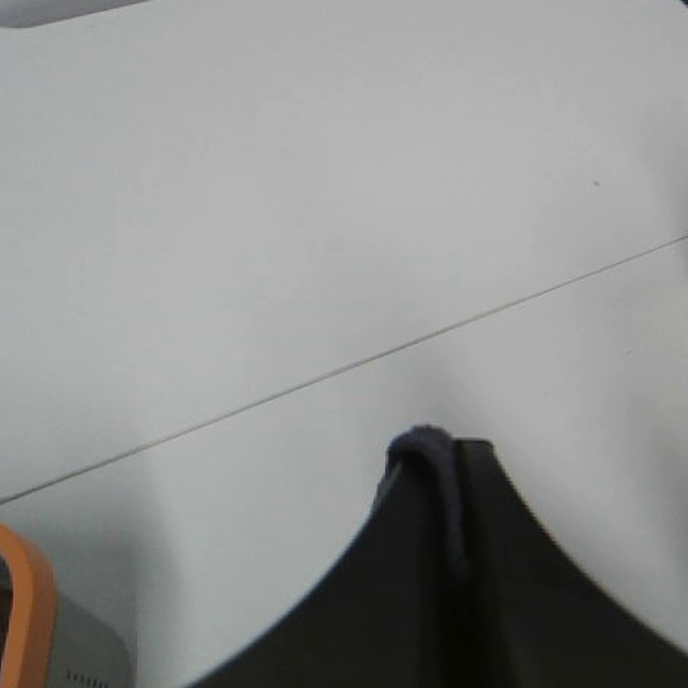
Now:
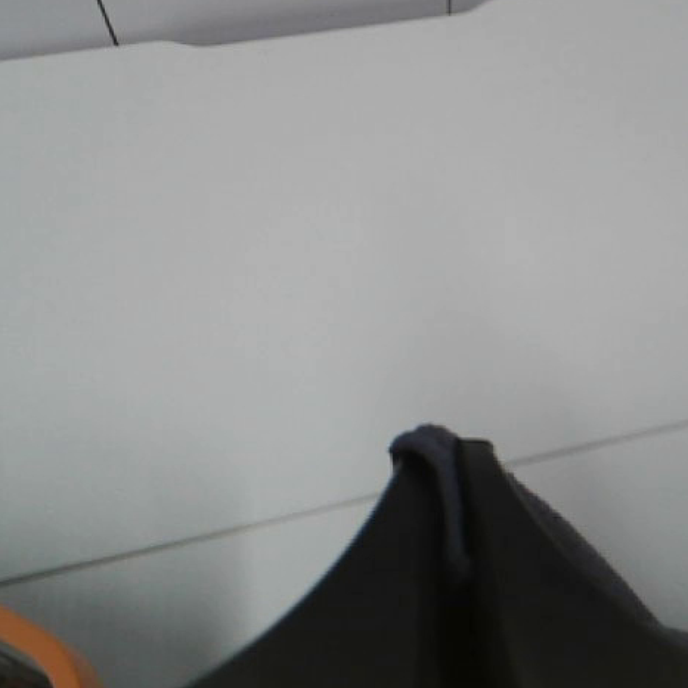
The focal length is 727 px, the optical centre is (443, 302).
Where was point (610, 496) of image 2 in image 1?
[458, 370]
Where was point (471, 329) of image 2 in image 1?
[328, 252]
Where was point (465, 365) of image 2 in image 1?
[326, 283]
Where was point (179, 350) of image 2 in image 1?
[56, 307]
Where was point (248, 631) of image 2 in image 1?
[163, 527]
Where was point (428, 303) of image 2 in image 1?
[286, 234]
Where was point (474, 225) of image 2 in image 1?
[320, 159]
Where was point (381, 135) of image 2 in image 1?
[221, 84]
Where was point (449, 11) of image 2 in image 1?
out of view
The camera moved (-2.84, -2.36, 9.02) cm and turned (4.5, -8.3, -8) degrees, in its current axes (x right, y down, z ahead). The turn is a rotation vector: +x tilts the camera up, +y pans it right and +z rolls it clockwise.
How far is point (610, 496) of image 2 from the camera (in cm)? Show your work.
Match in image 1: (458, 370)
Lens distortion: small
Without the rotation = (458, 370) rotated by (-4.5, 8.3, 8) degrees = (551, 438)
Shift in x = 551 - 610 = -59 px
Pixels from centre = 551 - 443 = 108 px
Depth = (focal length · move right - pixels from centre · move ahead) / shift = (727 · (-2.84) - 108 · 9.02) / (-59) = (-2064.68 - 974.16) / (-59) = -3038.84 / (-59) = 51.5 cm
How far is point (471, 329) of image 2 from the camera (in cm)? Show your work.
Match in image 1: (328, 252)
Lens distortion: small
Without the rotation = (328, 252) rotated by (-4.5, 8.3, 8) degrees = (438, 301)
Shift in x = 438 - 471 = -33 px
Pixels from centre = 438 - 443 = -5 px
Depth = (focal length · move right - pixels from centre · move ahead) / shift = (727 · (-2.84) - (-5) · 9.02) / (-33) = (-2064.68 - (-45.1)) / (-33) = -2019.58 / (-33) = 61.2 cm
